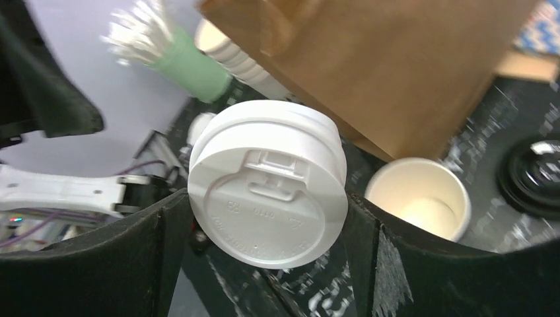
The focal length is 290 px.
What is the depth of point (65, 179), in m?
0.46
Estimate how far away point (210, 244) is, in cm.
53.6
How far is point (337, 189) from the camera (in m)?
0.12
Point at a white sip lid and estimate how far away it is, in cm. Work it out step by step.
Pixel: (267, 195)
Endpoints: (188, 184), (343, 184)
Span in the image = 343 − 188 = 155 px
Actual span ≈ 6.9 cm
Depth = focal length × actual span ÷ span in the image = 290 × 6.9 ÷ 155 = 12.9 cm
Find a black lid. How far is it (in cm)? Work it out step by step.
Pixel: (529, 166)
Endpoints: (528, 139), (528, 212)
Span in the image = 212 − 139 = 73 px
Actual span ≈ 7.8 cm
Depth = focal length × actual span ÷ span in the image = 290 × 7.8 ÷ 73 = 31.0 cm
